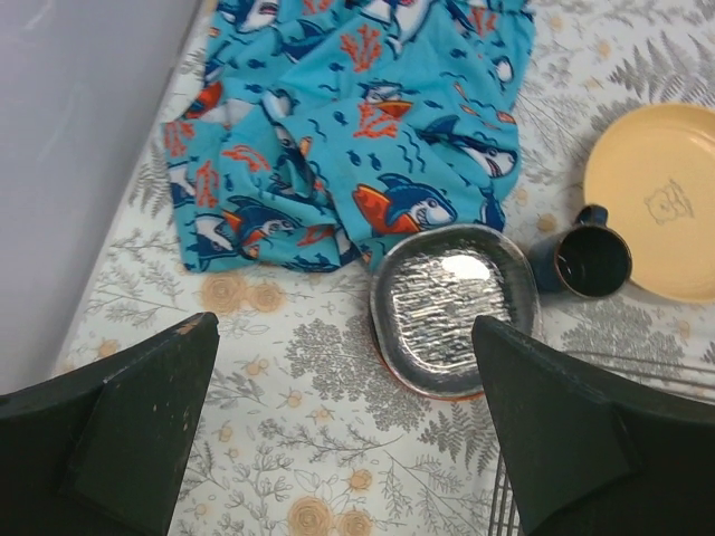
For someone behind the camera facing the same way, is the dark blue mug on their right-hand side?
yes
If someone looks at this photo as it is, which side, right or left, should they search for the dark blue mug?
right
